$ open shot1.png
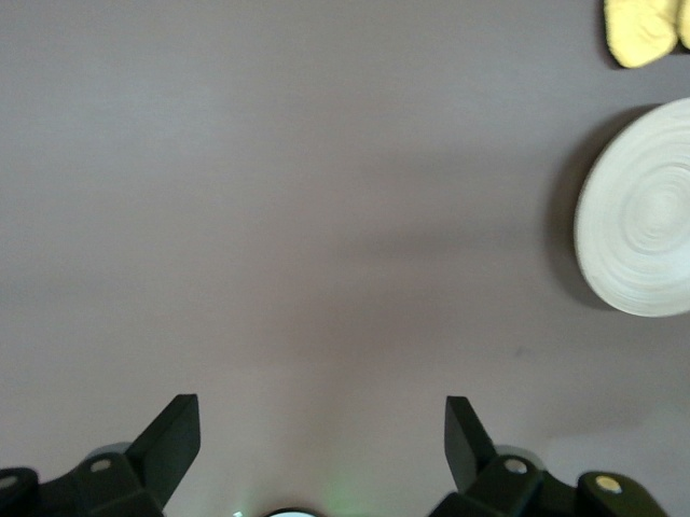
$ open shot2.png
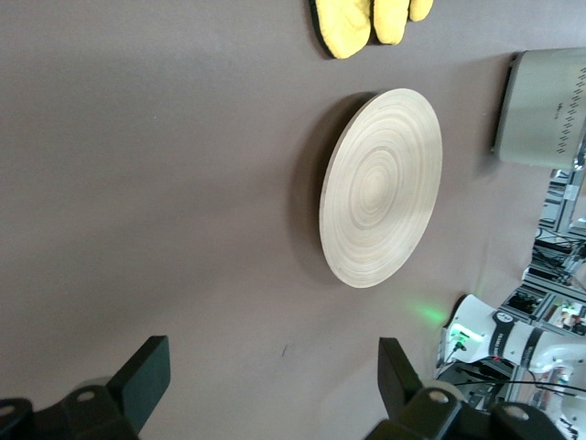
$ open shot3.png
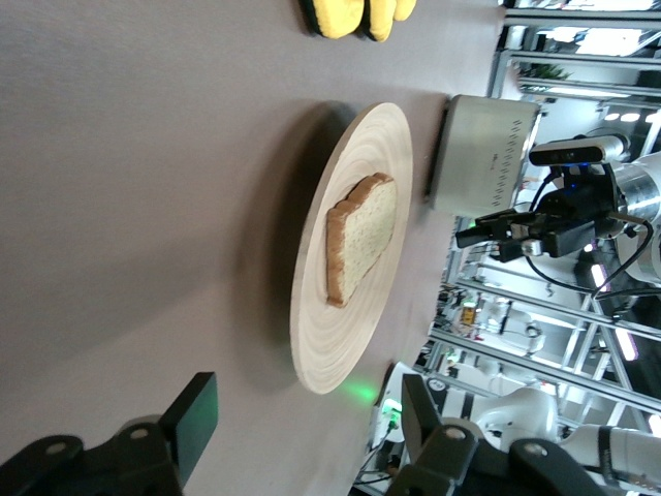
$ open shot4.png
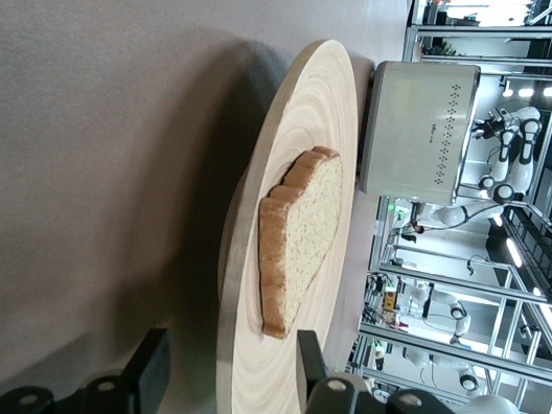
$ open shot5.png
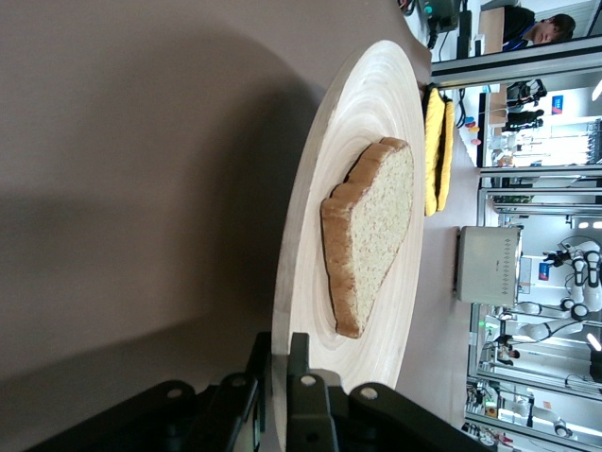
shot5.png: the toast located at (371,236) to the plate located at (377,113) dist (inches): 3.8
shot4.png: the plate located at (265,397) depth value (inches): 11.6
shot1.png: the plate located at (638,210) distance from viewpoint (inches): 23.0
